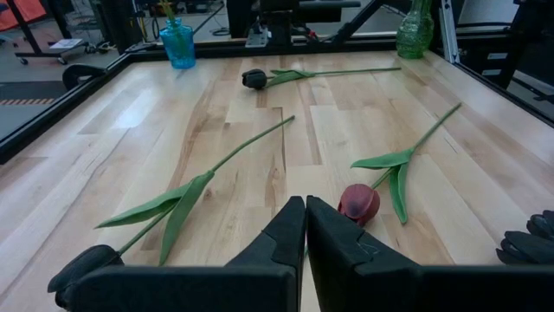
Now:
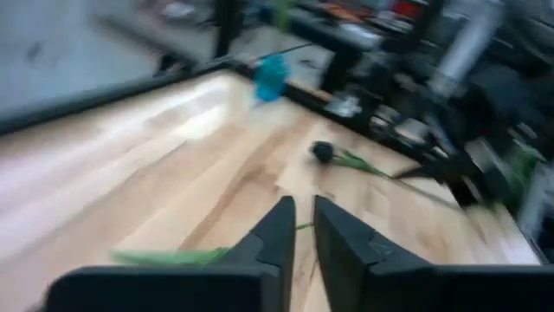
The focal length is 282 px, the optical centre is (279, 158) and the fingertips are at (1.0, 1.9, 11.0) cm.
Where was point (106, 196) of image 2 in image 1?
[75, 200]
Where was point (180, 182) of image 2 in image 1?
[136, 162]
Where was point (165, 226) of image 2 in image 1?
[142, 192]
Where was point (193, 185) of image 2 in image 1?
[149, 158]
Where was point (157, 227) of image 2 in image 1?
[136, 195]
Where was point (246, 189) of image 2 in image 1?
[200, 137]
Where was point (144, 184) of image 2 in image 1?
[105, 176]
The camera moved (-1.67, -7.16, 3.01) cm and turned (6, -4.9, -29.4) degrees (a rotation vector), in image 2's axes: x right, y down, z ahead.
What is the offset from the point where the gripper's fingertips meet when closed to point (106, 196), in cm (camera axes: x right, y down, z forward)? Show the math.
In image 1: (75, 200)
Lens distortion: small
With the camera's turn undone = (75, 200) rotated by (-6, 4.9, 29.4) degrees = (107, 131)
Disparity in y = 131 - 196 = -65 px
Pixels from centre = 131 - 158 = -27 px
Depth = (focal length * move down - pixels from centre * move ahead) / disparity = (282 * (-7.16) - (-27) * 3.01) / (-65) = (-2019.12 - (-81.27)) / (-65) = -1937.85 / (-65) = 29.8 cm
Right of the camera ~ -18.6 cm
Down from the camera ~ 4.0 cm
From the fingertips = (right, down, depth) - fingertips = (-18.6, 4.0, 29.8) - (1.0, 1.9, 11.0) = (-19.6, 2.1, 18.8) cm
Between the fingers? no
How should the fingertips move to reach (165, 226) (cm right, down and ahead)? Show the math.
In image 1: (142, 192)
Lens distortion: small
With the camera's turn undone = (142, 192) rotated by (-6, 4.9, 29.4) degrees = (163, 155)
Disparity in y = 155 - 226 = -71 px
Pixels from centre = 155 - 158 = -3 px
Depth = (focal length * move down - pixels from centre * move ahead) / disparity = (282 * (-7.16) - (-3) * 3.01) / (-71) = (-2019.12 - (-9.03)) / (-71) = -2010.09 / (-71) = 28.3 cm
Right of the camera = (x - centre x) * depth / focal length = (165 - 279) * 28.3 / 282 = -11.4 cm
Down from the camera = (y - centre y) * depth / focal length = (226 - 158) * 28.3 / 282 = 6.8 cm
From the fingertips = (right, down, depth) - fingertips = (-11.4, 6.8, 28.3) - (1.0, 1.9, 11.0) = (-12.4, 4.9, 17.3) cm
Between the fingers? no
